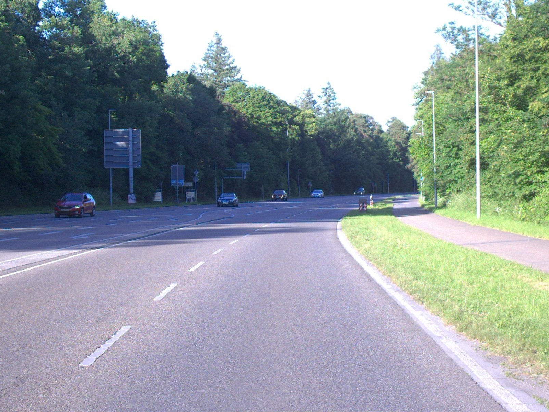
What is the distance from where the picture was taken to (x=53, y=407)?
826 centimetres

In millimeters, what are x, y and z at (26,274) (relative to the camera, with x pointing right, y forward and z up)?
(-4393, 20907, -1199)

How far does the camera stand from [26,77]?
54881 mm

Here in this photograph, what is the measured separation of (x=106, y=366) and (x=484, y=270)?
13.6m

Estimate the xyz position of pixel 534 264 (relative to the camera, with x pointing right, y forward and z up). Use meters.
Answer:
(5.49, 24.84, -1.23)

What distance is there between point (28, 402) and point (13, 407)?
0.25m

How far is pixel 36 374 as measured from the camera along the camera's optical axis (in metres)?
9.75

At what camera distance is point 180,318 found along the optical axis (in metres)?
14.0

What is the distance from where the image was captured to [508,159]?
54.1 m

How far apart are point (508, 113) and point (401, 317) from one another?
42.3m

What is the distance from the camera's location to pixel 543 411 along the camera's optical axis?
327 inches

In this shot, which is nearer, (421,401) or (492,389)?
(421,401)

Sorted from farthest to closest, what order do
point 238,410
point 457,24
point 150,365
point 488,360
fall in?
point 457,24 > point 488,360 > point 150,365 > point 238,410

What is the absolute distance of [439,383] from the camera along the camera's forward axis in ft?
31.1

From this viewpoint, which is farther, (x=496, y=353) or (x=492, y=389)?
(x=496, y=353)

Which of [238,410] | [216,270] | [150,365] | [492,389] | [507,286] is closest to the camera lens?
[238,410]

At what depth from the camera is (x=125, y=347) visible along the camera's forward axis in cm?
1142

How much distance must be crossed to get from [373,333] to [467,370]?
2.70 m

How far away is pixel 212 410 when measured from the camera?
319 inches

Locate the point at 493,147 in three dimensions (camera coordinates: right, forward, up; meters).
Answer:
(10.11, 54.16, 2.68)

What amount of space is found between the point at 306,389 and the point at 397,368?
1.46 m

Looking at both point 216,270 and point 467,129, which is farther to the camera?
point 467,129

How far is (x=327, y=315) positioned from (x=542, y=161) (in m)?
33.1
